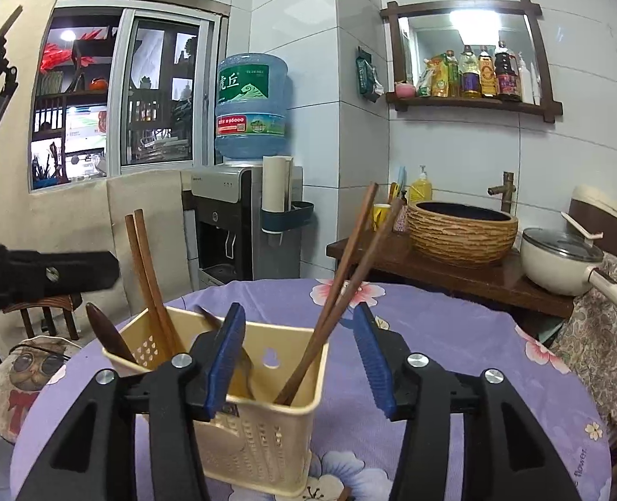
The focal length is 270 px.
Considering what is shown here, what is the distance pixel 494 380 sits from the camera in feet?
0.218

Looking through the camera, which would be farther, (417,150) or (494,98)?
(417,150)

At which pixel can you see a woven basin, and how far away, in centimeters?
[461,235], 64.0 centimeters

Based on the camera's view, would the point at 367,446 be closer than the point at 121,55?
Yes

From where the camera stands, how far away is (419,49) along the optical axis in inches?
35.05

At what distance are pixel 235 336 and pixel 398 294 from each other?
0.501 metres

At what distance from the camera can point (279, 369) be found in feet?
0.624

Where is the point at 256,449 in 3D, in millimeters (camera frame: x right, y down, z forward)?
(-32, 130, 139)

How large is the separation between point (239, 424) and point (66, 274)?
118 mm

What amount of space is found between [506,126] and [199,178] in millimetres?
1209

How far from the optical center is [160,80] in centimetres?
83.7

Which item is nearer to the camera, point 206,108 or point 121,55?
point 121,55

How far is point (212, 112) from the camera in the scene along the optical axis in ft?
3.275

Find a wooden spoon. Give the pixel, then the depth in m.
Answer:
(107, 336), 0.133 m

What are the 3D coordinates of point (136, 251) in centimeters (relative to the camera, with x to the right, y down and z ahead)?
(-13.5, 0.2, 18.3)

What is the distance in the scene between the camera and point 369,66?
822 millimetres

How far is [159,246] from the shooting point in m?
0.938

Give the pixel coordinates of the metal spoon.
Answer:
(246,368)

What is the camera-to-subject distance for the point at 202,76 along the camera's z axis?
909 millimetres

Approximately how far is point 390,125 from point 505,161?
0.541m

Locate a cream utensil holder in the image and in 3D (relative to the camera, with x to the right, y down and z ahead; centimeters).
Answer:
(253,428), at (-2.9, 10.1, 12.7)
